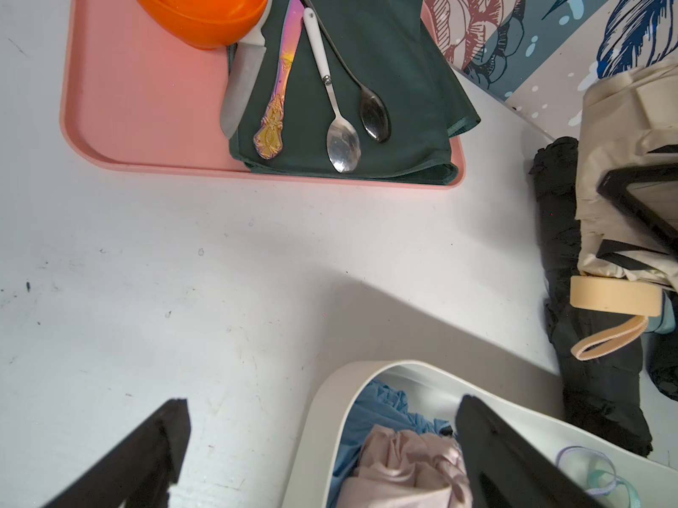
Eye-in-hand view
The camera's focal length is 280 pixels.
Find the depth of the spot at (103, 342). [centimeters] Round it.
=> 18 centimeters.
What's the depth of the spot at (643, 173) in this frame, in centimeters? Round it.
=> 19 centimeters.
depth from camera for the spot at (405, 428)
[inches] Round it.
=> 7 inches.
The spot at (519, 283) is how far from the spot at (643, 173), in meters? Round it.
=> 0.18 meters.
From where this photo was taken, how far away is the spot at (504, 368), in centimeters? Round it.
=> 31 centimeters.
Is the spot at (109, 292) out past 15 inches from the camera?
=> No.
